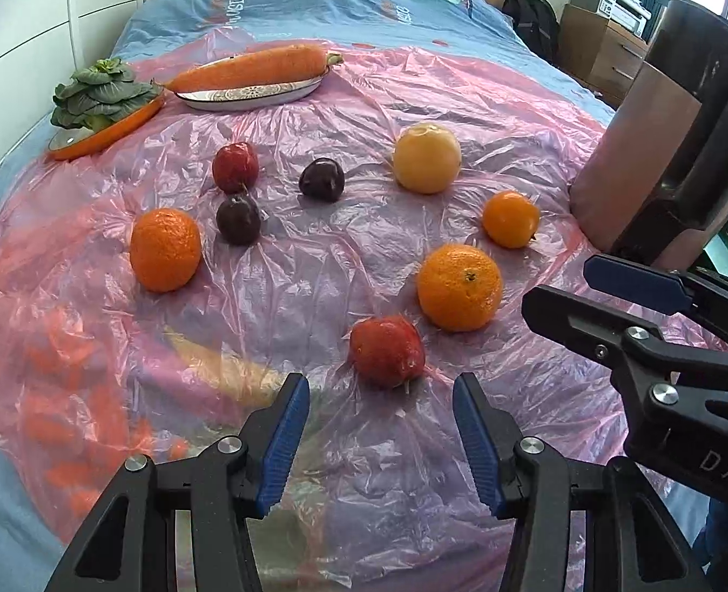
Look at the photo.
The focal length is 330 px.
quick check: the point at (x=608, y=231) or the point at (x=327, y=60) closer to cam?
the point at (x=608, y=231)
quick check: the point at (x=559, y=81) or the point at (x=349, y=559) closer to cam?
the point at (x=349, y=559)
quick check: the point at (x=392, y=185) or the point at (x=264, y=546) closer to cam?
the point at (x=264, y=546)
distance camera the point at (x=541, y=189)
approximately 23.5 centimeters
Tell me how far it is between the point at (x=608, y=231) and the point at (x=349, y=559).
approximately 27.5 centimeters
